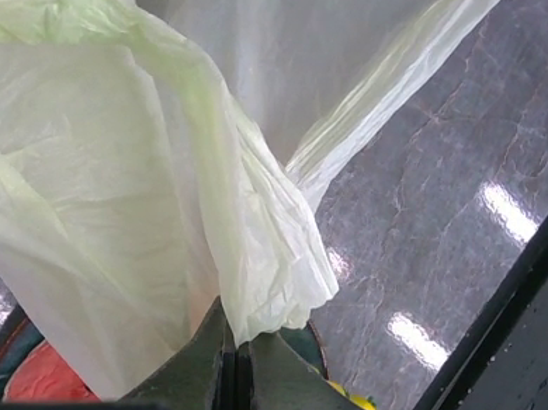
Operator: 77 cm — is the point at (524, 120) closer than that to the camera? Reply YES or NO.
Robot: YES
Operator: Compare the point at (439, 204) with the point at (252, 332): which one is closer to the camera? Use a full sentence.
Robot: Depth-wise, of the point at (439, 204) and the point at (252, 332), the nearer is the point at (252, 332).
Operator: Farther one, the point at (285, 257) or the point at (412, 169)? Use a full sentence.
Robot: Looking at the point at (285, 257) and the point at (412, 169), the one further back is the point at (412, 169).
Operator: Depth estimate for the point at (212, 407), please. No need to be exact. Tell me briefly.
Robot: The depth at the point at (212, 407) is 8 cm.
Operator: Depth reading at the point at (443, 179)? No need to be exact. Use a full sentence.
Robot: The point at (443, 179) has a depth from the camera of 41 cm.
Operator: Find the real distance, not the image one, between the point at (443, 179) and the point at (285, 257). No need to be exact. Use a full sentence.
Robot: A string stretched from the point at (443, 179) to the point at (285, 257) would measure 32 cm.
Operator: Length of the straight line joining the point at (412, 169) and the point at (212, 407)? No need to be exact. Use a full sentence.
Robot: distance from the point at (412, 169) to the point at (212, 407) is roughly 35 cm
